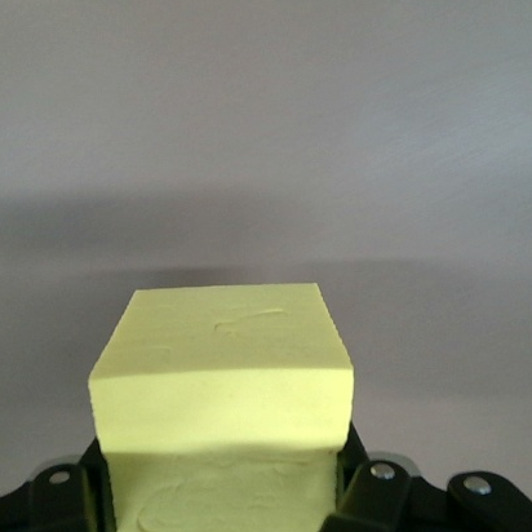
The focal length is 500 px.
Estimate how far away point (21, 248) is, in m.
0.26
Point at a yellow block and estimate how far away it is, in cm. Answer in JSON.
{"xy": [222, 384], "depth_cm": 11.4}
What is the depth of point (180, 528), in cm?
12.1
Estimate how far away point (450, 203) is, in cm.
25.0
